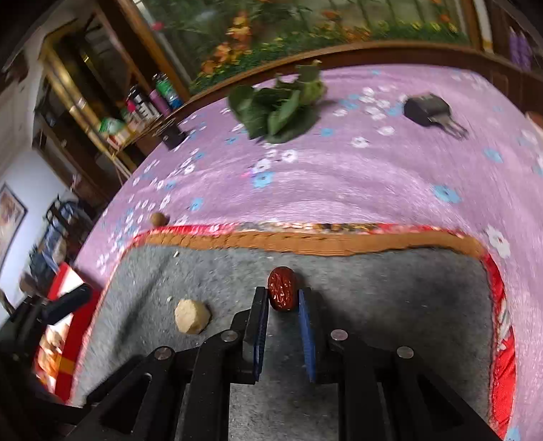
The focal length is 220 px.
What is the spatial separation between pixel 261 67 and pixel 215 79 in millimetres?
346

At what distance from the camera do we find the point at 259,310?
94mm

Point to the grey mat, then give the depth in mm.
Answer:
(383, 306), 100 mm

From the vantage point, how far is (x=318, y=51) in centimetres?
85.0

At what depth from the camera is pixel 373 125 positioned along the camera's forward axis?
223 millimetres

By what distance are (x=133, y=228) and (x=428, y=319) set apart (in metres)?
0.38

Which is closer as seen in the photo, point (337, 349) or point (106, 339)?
point (337, 349)

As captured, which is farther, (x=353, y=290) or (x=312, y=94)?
(x=312, y=94)

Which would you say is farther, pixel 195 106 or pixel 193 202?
pixel 195 106

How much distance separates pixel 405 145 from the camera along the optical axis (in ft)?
0.60

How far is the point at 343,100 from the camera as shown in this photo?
295 millimetres

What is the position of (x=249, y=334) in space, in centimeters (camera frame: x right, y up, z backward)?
(-0.9, -4.3, -7.6)

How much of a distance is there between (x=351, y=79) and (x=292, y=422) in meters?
0.48

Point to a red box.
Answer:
[60,334]

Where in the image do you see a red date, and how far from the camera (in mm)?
(283, 288), 116 mm

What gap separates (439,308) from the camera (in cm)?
8.2

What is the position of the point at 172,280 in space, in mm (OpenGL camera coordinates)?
(-92, -54, -184)

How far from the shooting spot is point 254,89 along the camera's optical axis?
0.29 m

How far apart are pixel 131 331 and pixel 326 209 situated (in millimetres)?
218

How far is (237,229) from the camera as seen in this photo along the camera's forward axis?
0.18 metres
